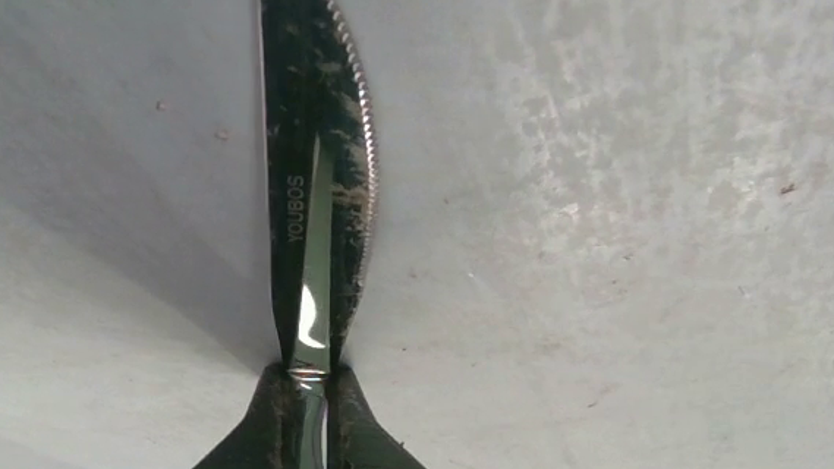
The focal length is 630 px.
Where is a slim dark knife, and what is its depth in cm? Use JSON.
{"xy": [320, 129], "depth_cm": 7.9}
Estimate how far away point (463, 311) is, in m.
0.12
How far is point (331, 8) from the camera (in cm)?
6.4
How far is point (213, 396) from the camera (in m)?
0.17
